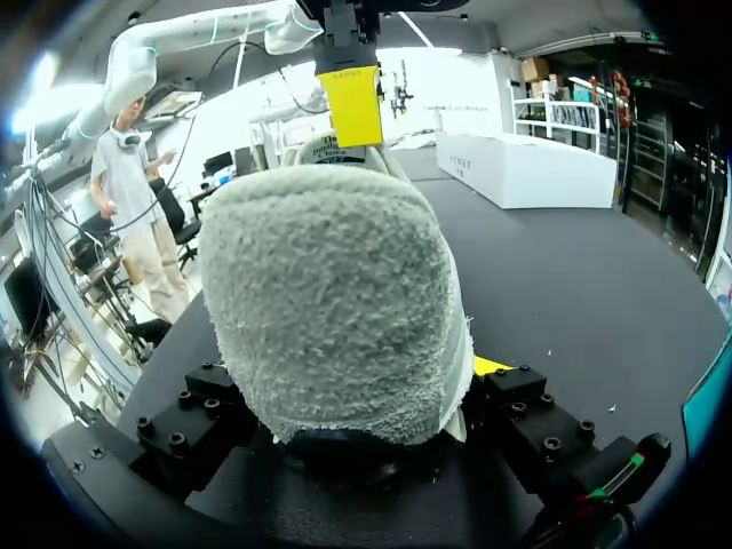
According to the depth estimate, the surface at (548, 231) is 23.7 centimetres from the camera.
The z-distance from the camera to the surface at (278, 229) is 4.1 centimetres.
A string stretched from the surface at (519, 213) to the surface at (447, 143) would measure 29.5 centimetres.
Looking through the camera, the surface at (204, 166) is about 329.6 centimetres away.
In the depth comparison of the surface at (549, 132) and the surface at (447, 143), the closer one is the surface at (447, 143).
